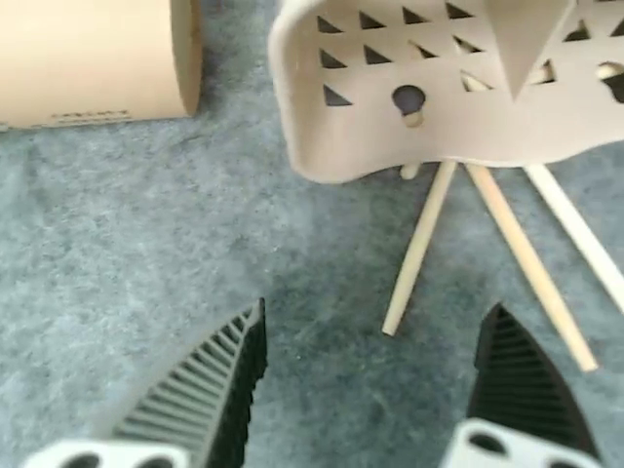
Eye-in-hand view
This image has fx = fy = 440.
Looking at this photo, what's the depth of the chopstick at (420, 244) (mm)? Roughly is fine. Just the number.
141
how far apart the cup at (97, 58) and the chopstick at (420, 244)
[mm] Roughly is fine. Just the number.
107
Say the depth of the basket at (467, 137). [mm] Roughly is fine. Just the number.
143
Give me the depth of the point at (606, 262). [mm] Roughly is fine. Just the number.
138
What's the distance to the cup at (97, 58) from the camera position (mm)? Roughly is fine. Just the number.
117
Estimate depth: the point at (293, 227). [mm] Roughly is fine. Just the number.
145
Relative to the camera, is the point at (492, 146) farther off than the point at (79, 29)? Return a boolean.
true
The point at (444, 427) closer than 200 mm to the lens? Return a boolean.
true
